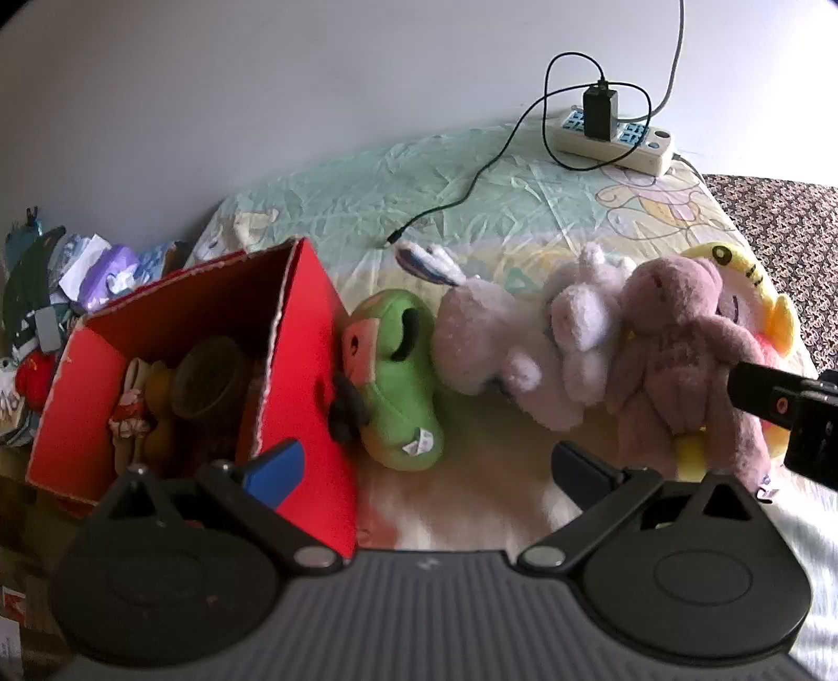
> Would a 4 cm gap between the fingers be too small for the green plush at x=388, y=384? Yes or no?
yes
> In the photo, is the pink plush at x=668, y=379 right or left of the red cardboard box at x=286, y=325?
right
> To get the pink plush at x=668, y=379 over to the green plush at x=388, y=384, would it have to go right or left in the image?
left
